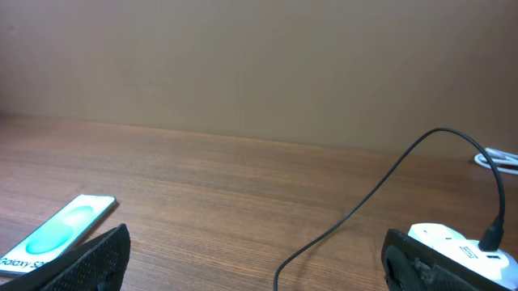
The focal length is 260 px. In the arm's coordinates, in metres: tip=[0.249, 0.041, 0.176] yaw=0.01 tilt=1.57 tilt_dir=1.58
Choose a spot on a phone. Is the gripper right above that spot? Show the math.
Phone: at (60, 233)
Going straight down, the gripper lands: below the image
Error right in the image ≈ -0.257 m
Error up in the image ≈ 0.189 m
Image right, in the arm's axes = (cos(yaw), sin(yaw)) = (cos(0.01), sin(0.01)) = (1.000, 0.010)
Image up, in the arm's axes = (-sin(yaw), cos(yaw)) = (-0.010, 1.000)
Move = error right × image right + error up × image up = -0.257 × (1.000, 0.010) + 0.189 × (-0.010, 1.000) = (-0.259, 0.186) m
New position = tip + move = (0.249, 0.041) + (-0.259, 0.186) = (-0.010, 0.227) m
Length of the move = √((-0.259)² + 0.186²) = 0.319 m
Lined up (within 0.02 m)? 0.319 ≥ 0.02, so no
